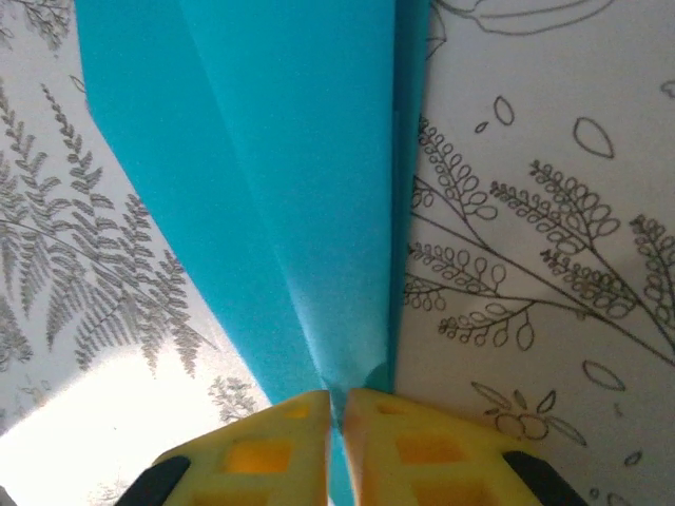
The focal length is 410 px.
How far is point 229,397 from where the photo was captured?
113 mm

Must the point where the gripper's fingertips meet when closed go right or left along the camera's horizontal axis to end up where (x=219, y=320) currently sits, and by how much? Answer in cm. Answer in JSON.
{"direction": "left", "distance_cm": 3.2}

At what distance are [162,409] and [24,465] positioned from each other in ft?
0.474

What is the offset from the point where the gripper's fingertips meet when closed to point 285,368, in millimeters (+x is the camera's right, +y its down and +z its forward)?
(-14, -9, 3)

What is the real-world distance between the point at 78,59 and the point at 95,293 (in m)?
0.072

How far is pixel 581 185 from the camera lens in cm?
6.1

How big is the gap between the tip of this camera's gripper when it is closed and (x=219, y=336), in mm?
39

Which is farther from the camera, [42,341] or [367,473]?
[42,341]

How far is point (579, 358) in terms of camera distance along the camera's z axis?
66 mm

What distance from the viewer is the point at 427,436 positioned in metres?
0.071

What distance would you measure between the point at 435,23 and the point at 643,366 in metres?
0.062

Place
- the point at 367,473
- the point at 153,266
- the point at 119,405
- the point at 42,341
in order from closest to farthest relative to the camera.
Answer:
the point at 367,473
the point at 153,266
the point at 119,405
the point at 42,341

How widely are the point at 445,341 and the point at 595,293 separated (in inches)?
1.04

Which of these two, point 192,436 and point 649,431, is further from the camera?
point 192,436

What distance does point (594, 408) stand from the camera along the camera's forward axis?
0.067 m

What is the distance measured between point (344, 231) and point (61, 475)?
20.4 cm

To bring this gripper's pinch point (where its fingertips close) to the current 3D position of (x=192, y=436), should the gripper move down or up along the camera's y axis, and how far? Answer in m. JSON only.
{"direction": "down", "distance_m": 0.022}

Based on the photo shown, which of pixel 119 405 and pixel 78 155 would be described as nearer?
pixel 78 155

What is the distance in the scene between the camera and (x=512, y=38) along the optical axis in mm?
61

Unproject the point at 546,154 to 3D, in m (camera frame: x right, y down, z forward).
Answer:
(0.031, -0.015, 0.062)

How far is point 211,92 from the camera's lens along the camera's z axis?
8.0 centimetres

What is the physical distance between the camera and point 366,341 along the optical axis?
8.1cm

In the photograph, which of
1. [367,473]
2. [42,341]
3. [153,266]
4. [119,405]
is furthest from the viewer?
[42,341]

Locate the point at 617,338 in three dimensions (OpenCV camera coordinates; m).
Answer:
(0.043, 0.013, 0.063)

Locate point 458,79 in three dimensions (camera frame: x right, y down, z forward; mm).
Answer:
(19, -28, 66)

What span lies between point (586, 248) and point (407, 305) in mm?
32

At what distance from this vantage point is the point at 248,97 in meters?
0.075
